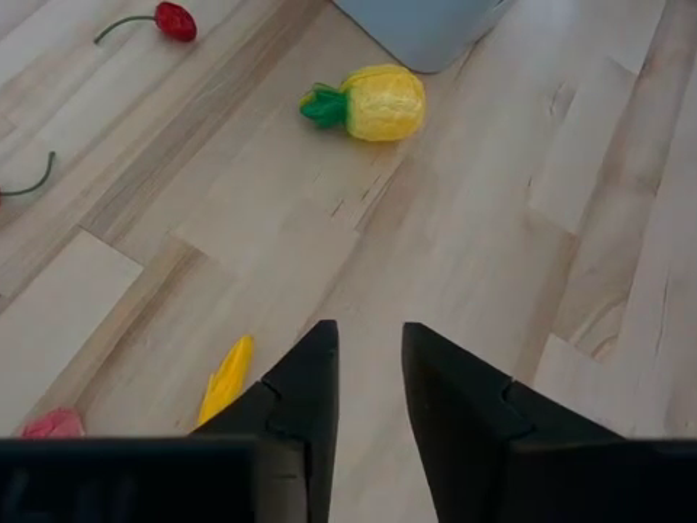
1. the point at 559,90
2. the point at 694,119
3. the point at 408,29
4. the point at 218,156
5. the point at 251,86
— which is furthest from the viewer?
the point at 694,119

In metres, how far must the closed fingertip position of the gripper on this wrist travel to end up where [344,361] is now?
0.166

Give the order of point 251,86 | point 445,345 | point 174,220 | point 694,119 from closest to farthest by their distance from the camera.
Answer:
point 445,345
point 174,220
point 251,86
point 694,119

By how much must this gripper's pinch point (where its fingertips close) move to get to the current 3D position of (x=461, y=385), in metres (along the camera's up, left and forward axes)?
(0.001, -0.012, -0.035)

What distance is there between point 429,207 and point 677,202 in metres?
0.222

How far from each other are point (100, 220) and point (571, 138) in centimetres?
35.1

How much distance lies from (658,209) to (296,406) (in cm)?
41.0

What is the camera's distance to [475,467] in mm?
68

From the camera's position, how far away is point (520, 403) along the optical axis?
0.224 feet

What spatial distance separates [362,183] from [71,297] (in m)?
0.187

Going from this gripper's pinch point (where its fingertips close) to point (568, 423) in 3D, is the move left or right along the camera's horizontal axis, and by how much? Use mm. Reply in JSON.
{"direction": "right", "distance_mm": 24}

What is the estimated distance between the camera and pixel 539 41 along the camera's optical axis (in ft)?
1.372

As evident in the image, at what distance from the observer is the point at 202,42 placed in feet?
1.062

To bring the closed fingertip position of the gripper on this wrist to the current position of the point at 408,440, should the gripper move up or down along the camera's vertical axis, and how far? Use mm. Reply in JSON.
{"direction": "down", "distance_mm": 81}

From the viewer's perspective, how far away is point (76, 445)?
0.034 meters

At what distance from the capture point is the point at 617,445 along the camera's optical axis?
40 mm

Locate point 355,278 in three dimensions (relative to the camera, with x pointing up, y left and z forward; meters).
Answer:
(-0.010, -0.004, 0.292)

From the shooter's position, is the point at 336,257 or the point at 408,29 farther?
the point at 408,29

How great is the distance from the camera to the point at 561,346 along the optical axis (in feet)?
1.030

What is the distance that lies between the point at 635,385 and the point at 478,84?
24.7 centimetres

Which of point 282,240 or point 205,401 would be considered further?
point 282,240

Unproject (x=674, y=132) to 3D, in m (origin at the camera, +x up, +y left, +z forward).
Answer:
(0.112, -0.285, 0.421)

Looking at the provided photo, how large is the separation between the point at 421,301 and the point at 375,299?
0.031 m

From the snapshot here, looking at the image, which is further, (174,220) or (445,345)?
(174,220)

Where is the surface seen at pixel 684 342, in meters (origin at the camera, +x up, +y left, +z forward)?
(-0.057, -0.239, 0.342)

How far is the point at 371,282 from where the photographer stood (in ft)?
0.962

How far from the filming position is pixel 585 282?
1.107 feet
